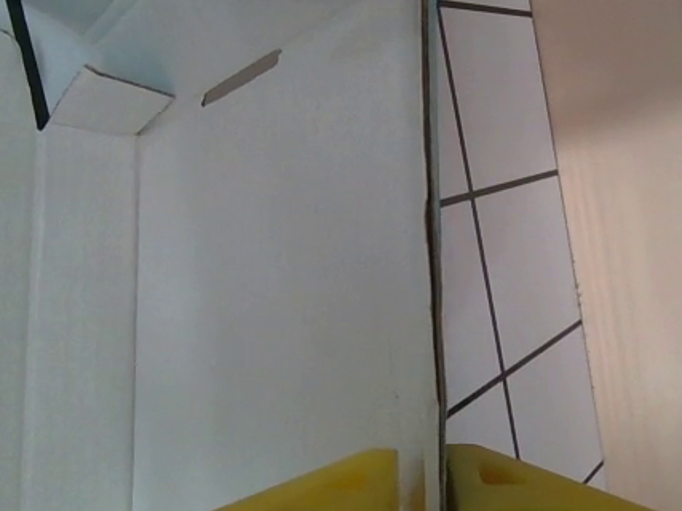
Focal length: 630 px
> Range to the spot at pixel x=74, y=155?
19.2cm.
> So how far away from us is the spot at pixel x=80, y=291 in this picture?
19.2cm.
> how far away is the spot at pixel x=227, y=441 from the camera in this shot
17.2cm.
